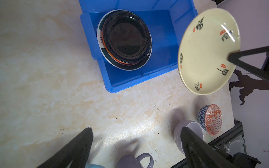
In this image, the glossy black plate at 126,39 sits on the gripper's left.
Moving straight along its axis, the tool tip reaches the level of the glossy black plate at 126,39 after ten inches.
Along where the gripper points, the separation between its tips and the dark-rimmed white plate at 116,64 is eight inches.
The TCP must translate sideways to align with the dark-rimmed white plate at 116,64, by two inches to the left.
